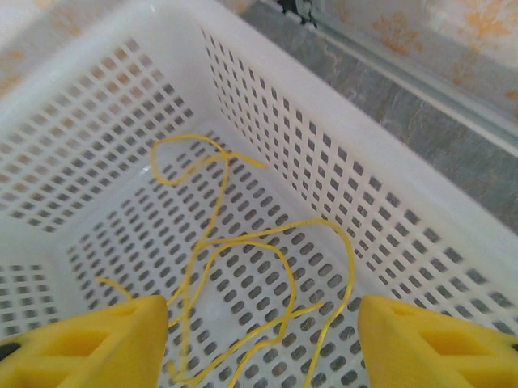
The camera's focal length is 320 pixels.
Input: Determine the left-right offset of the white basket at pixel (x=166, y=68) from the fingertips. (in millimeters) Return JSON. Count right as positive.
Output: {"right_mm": -73}
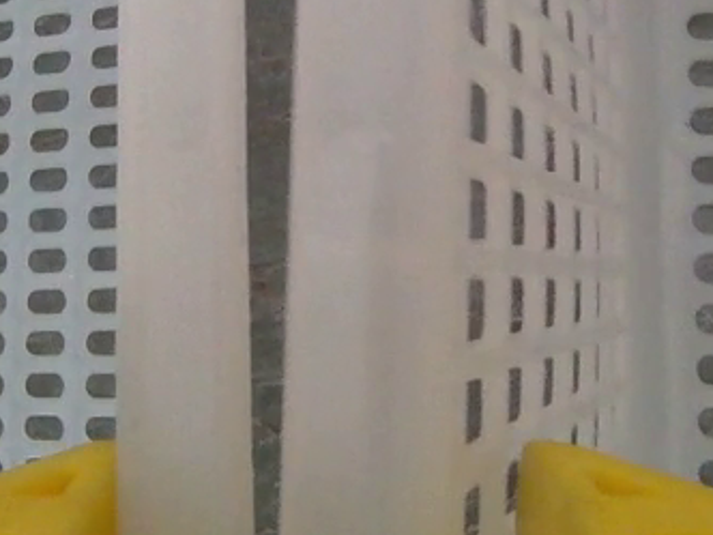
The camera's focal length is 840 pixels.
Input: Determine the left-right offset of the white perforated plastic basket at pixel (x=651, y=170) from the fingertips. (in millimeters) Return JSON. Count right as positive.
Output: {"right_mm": 62}
